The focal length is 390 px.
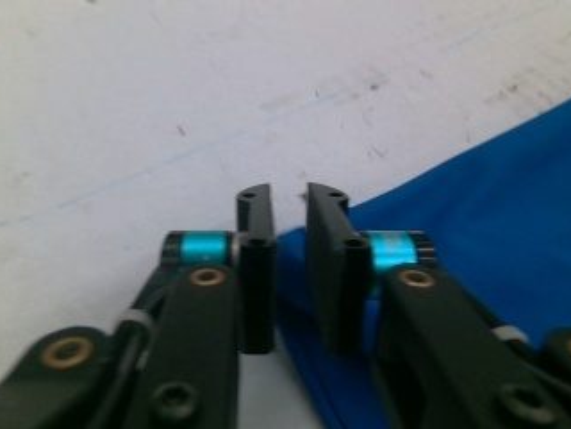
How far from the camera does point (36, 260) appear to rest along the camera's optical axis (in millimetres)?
119

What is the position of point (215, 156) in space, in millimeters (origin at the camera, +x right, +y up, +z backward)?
(-28, 23, -152)

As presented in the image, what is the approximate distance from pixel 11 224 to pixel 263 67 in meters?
0.126

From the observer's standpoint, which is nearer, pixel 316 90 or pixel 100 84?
pixel 100 84

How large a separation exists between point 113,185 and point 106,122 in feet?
0.104

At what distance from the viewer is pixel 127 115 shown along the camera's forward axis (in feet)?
0.510

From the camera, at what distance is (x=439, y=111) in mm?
189

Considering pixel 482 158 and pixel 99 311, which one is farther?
pixel 482 158

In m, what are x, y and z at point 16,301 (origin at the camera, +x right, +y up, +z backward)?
(-0.082, -0.026, -0.111)

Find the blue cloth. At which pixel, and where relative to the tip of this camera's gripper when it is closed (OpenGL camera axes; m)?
[521,199], offset (0.091, 0.008, -0.047)

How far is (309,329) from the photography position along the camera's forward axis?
4.13 inches

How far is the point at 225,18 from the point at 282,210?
0.386 feet

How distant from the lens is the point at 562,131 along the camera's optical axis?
7.32 inches

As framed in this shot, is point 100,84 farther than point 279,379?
Yes

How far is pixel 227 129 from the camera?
16.0cm

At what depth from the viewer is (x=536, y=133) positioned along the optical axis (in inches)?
7.21

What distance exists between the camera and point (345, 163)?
162 millimetres

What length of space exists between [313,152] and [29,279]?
0.369ft
